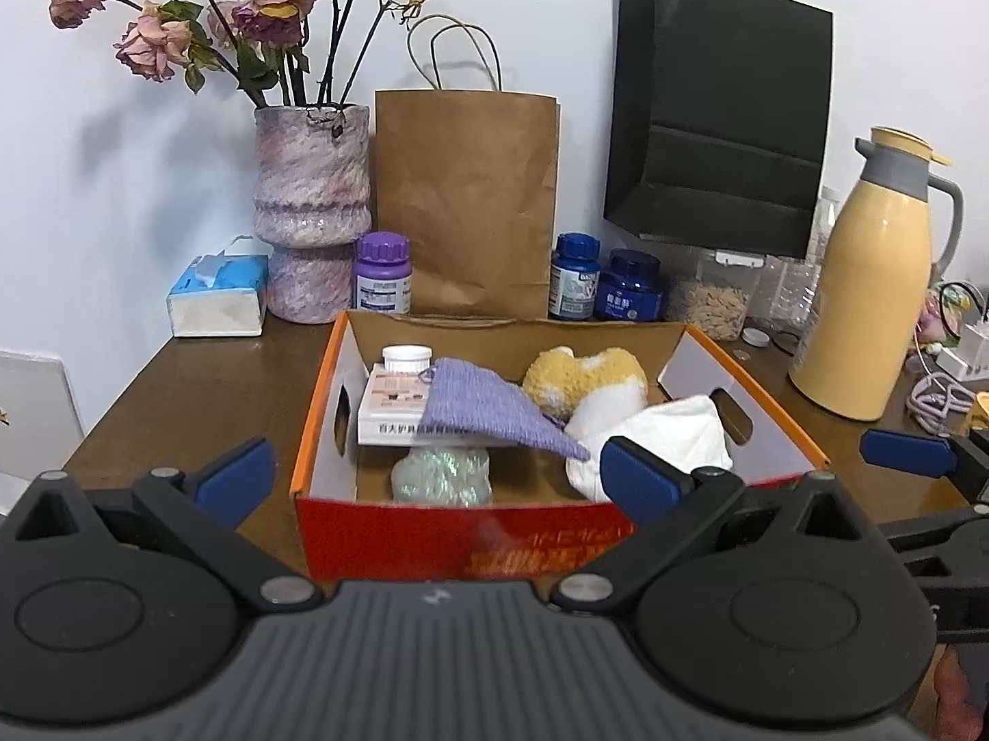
Question: Please work out how wide the flower vase is. Measure in mm. Leave out the unit.
Answer: 125

Question: Range to the flower vase (mm)? Leave out the unit.
Answer: 491

Question: Is the yellow plush toy nearer the camera than the purple knitted cloth, or is it the reverse?
Answer: purple knitted cloth

